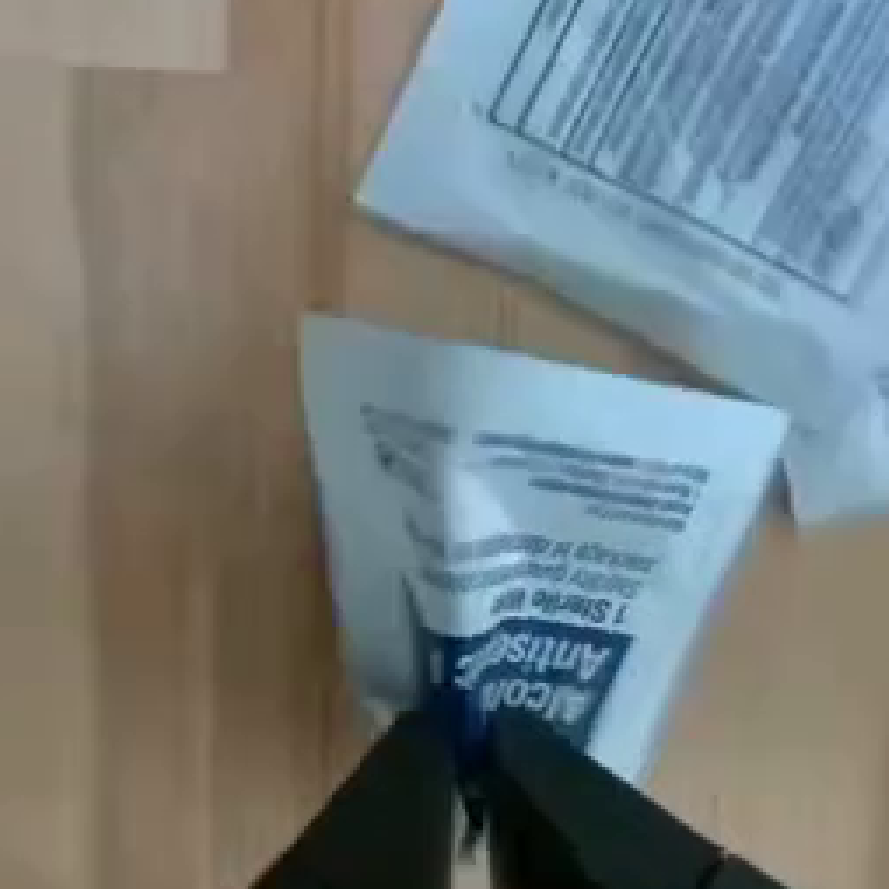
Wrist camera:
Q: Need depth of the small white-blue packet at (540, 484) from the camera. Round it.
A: 11 cm
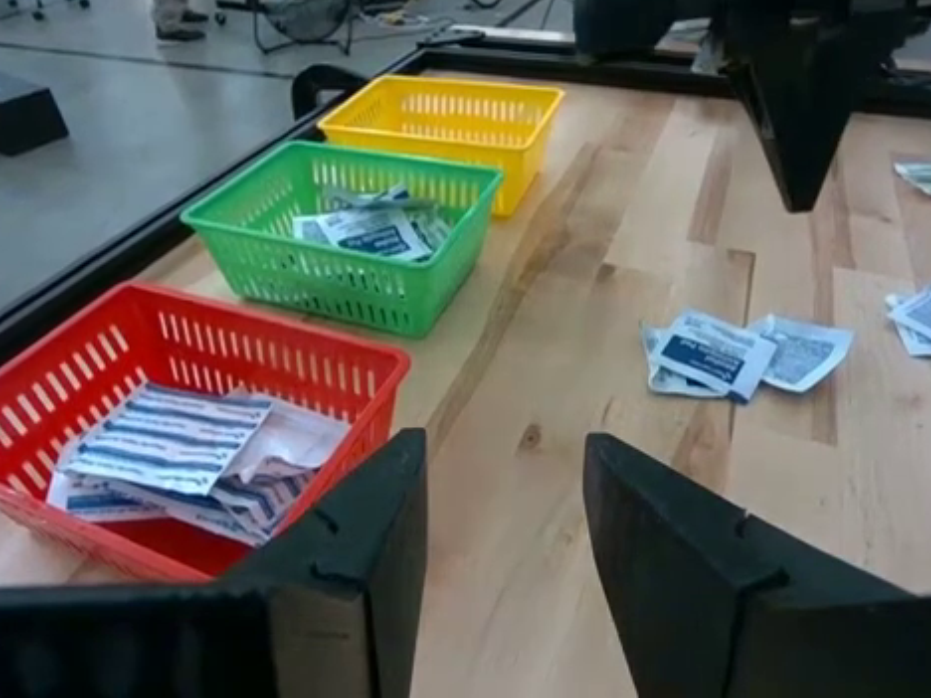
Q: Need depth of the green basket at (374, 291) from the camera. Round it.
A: 33 cm
